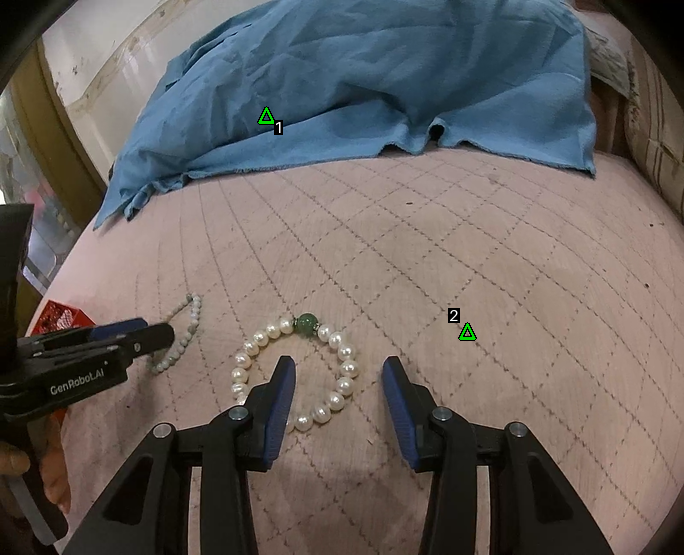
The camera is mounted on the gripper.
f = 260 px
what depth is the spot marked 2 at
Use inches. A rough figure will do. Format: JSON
{"estimate_in": 5}

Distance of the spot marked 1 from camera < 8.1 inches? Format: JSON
{"estimate": false}

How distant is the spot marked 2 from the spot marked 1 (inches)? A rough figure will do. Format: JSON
{"estimate_in": 15}

